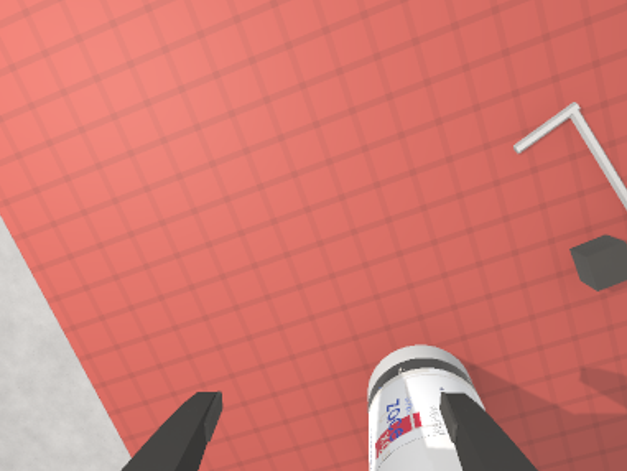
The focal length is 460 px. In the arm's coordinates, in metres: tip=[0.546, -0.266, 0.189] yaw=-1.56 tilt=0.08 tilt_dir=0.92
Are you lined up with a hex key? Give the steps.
Hex key: pixel (603, 163)
Spot straight below the gripper: (344, 296)
Gap right in the picture ≈ 0.115 m
Gap up in the picture ≈ 0.067 m
Picture right, in the arm's axes = (cos(yaw), sin(yaw)) = (cos(-1.56), sin(-1.56)) = (0.011, -1.000)
Picture up, in the arm's axes = (-sin(yaw), cos(yaw)) = (1.000, 0.011)
Move = gap right × picture right + gap up × picture up = 0.115 × (0.011, -1.000) + 0.067 × (1.000, 0.011) = (0.068, -0.114) m
Goal = tip + move = (0.546, -0.266) + (0.068, -0.114) = (0.614, -0.380) m
Distance to move = √(0.068² + (-0.114)²) = 0.133 m
Lined up (within 0.02 m)? 0.133 ≥ 0.02, so no
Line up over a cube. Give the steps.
Cube: pixel (603, 262)
Spot straight below the gripper: (344, 296)
Gap right in the picture ≈ 0.114 m
Gap up in the picture ≈ 0.025 m
Picture right, in the arm's axes = (cos(yaw), sin(yaw)) = (cos(-1.56), sin(-1.56)) = (0.011, -1.000)
Picture up, in the arm's axes = (-sin(yaw), cos(yaw)) = (1.000, 0.011)
Move = gap right × picture right + gap up × picture up = 0.114 × (0.011, -1.000) + 0.025 × (1.000, 0.011) = (0.026, -0.114) m
Goal = tip + move = (0.546, -0.266) + (0.026, -0.114) = (0.572, -0.380) m
Distance to move = √(0.026² + (-0.114)²) = 0.117 m
Lined up before moving (within 0.02 m)? 0.117 ≥ 0.02, so no
